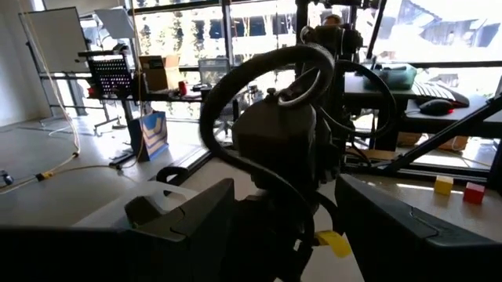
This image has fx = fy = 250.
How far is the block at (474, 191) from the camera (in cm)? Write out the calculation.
Real size ≈ 4.3 cm
Edge pixels: (471, 203), (476, 184)
Size in pixels = √((476 - 471)² + (203 - 184)²) = 20 px
Depth = focal length × real size / size in pixels = 250 × 4.3 / 20 = 53.8 cm
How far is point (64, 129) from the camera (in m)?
3.955
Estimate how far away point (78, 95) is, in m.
4.125
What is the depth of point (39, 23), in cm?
340.9
